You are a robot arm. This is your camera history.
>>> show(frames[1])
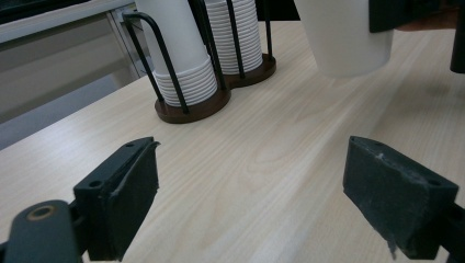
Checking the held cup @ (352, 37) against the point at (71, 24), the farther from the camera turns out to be the point at (71, 24).
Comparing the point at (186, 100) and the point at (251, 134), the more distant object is the point at (186, 100).
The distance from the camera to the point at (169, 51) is 26.6 cm.
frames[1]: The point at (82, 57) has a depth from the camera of 135.6 cm.
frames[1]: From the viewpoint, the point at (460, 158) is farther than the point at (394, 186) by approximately 11.6 cm.
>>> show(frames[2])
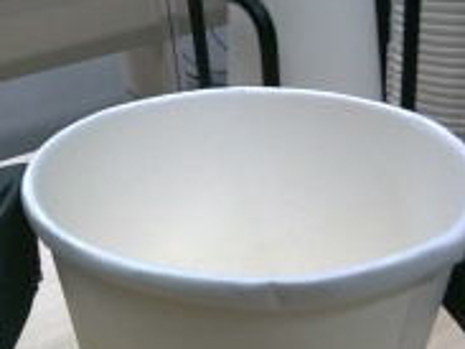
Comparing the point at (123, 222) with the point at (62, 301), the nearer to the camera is the point at (123, 222).
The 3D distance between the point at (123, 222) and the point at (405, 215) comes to 4.9 cm.
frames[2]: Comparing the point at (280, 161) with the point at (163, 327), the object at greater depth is the point at (280, 161).
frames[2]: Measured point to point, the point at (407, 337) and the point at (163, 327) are 3.1 cm apart.
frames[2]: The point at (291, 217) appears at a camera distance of 11.4 cm.
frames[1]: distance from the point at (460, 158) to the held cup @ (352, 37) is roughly 12.8 cm
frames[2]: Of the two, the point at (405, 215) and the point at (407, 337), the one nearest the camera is the point at (407, 337).
